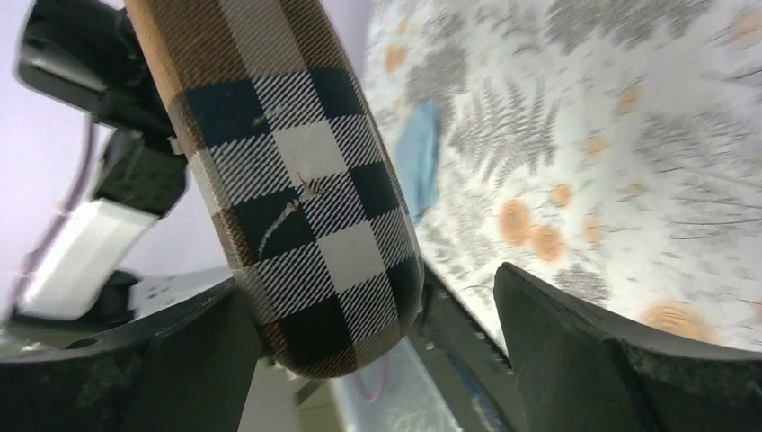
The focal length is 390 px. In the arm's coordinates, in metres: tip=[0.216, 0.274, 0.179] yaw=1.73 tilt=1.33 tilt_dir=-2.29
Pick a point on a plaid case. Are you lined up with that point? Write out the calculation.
Plaid case: at (279, 139)
Spot straight below the gripper: (677, 249)
Error right in the image ≈ 0.030 m, after correcting for the viewing angle (in raw pixels, the point is left of the landing spot)
Error up in the image ≈ 0.042 m
Image right, in the arm's axes = (cos(yaw), sin(yaw)) = (cos(1.73), sin(1.73)) = (-0.159, 0.987)
Image up, in the arm's axes = (-sin(yaw), cos(yaw)) = (-0.987, -0.159)
Move = error right × image right + error up × image up = 0.030 × (-0.159, 0.987) + 0.042 × (-0.987, -0.159) = (-0.046, 0.023) m
Target = tip + move = (0.216, 0.274) + (-0.046, 0.023) = (0.170, 0.297) m
Length of the move = √((-0.046)² + 0.023²) = 0.051 m
Lined up (within 0.02 m)? 0.051 ≥ 0.02, so no
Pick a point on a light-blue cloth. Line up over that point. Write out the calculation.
Light-blue cloth: at (416, 150)
Spot straight below the gripper: (677, 249)
Error right in the image ≈ -0.311 m
Error up in the image ≈ 0.098 m
Image right, in the arm's axes = (cos(yaw), sin(yaw)) = (cos(1.73), sin(1.73)) = (-0.159, 0.987)
Image up, in the arm's axes = (-sin(yaw), cos(yaw)) = (-0.987, -0.159)
Move = error right × image right + error up × image up = -0.311 × (-0.159, 0.987) + 0.098 × (-0.987, -0.159) = (-0.047, -0.323) m
Target = tip + move = (0.216, 0.274) + (-0.047, -0.323) = (0.169, -0.049) m
Length of the move = √((-0.047)² + (-0.323)²) = 0.326 m
Lined up already (within 0.02 m)? 0.326 ≥ 0.02, so no
